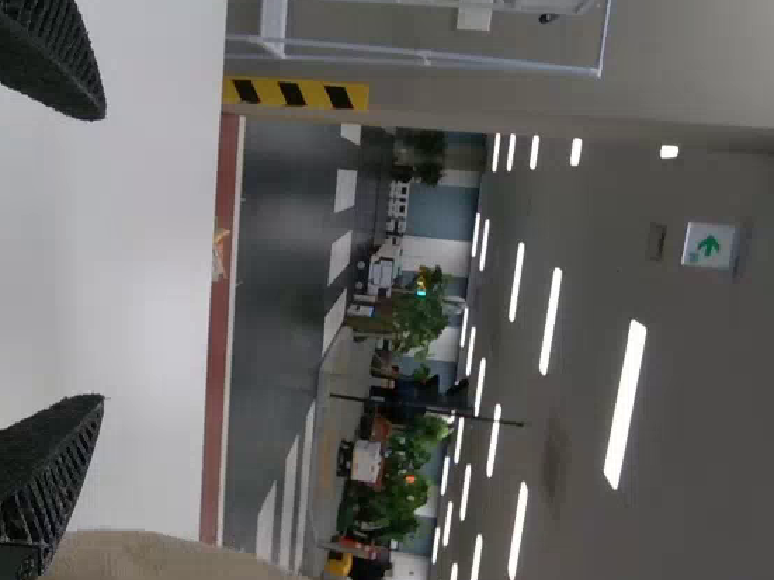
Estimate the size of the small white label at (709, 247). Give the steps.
Physical size ≈ 22.4 cm
Edges: (707, 267), (712, 223)
Size in pixels = √((712 - 707)² + (267 - 223)²) = 44 px
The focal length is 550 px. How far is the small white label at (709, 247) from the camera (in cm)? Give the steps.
Distance from the camera = focal length × physical size / size in pixels = 550 × 22.4 / 44 = 280.0 cm
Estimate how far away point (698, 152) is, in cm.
337.4
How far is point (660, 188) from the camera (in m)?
3.857
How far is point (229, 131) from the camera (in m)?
2.969
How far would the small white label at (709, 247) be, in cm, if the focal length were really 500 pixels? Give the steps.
Distance from the camera = focal length × physical size / size in pixels = 500 × 22.4 / 44 = 254.5 cm
